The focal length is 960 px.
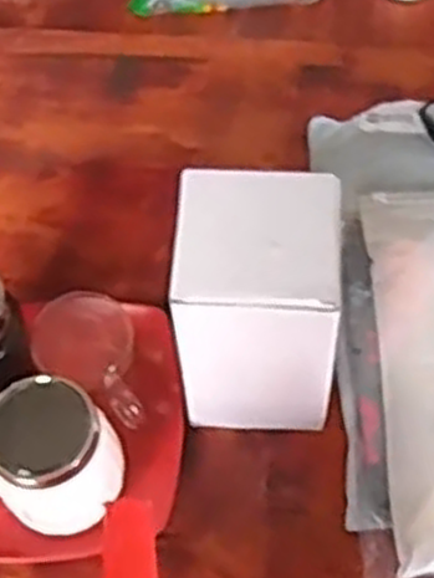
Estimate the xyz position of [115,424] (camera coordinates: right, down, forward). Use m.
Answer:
(-0.078, 0.103, 0.741)

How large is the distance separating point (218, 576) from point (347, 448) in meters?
0.137

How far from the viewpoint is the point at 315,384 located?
2.270 ft

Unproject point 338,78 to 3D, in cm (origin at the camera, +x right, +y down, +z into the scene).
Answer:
(12.2, -21.1, 94.7)

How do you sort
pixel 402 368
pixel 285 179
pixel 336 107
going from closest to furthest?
pixel 285 179
pixel 402 368
pixel 336 107

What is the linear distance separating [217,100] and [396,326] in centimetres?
31.6

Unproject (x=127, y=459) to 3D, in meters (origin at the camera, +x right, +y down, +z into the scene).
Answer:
(-0.068, 0.128, 0.734)

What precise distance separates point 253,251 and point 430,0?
54.0 cm

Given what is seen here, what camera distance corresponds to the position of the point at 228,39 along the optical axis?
99.4 centimetres

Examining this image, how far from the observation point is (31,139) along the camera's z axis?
932 mm

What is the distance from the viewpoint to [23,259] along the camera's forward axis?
33.90 inches

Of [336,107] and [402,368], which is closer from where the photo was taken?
[402,368]

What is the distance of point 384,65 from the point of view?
966 millimetres

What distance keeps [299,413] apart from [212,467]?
0.276 ft

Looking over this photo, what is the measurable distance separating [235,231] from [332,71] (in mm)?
384

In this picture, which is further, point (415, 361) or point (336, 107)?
point (336, 107)

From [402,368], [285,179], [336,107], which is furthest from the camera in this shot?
[336,107]

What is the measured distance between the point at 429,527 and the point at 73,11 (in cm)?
69.0

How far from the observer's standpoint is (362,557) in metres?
0.703

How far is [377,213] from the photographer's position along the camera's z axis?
814 mm

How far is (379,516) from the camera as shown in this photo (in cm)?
70.8

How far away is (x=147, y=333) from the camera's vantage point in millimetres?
769
